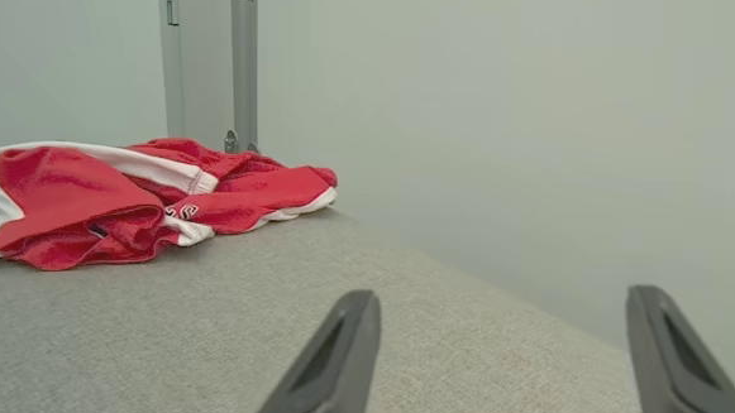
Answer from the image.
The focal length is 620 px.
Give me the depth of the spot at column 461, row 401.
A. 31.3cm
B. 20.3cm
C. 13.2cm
A
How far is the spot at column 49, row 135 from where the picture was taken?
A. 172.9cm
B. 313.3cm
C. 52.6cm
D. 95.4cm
D
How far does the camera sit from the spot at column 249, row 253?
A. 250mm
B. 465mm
B
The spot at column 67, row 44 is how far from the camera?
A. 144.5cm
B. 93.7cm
B
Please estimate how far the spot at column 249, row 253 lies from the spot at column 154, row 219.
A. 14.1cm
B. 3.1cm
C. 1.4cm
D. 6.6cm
D
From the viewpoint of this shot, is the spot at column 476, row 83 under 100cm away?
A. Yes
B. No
A
